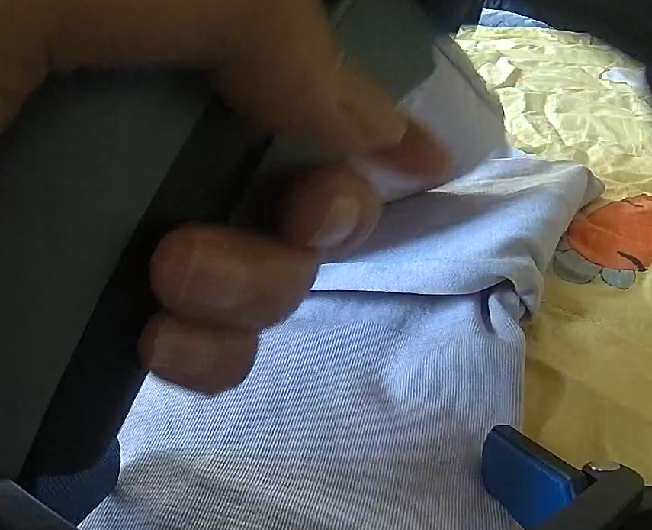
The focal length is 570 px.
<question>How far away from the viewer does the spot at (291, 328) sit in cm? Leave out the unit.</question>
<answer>19.9</answer>
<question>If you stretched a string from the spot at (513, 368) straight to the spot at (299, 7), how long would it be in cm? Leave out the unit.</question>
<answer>13.0</answer>
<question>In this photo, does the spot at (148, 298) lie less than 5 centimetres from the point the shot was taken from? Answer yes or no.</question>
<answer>No.</answer>
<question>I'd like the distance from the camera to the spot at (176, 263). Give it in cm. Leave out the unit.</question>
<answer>7.5</answer>
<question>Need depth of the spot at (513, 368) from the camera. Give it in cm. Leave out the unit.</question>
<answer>16.2</answer>
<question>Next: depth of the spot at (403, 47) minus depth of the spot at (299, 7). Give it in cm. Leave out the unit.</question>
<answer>5.0</answer>
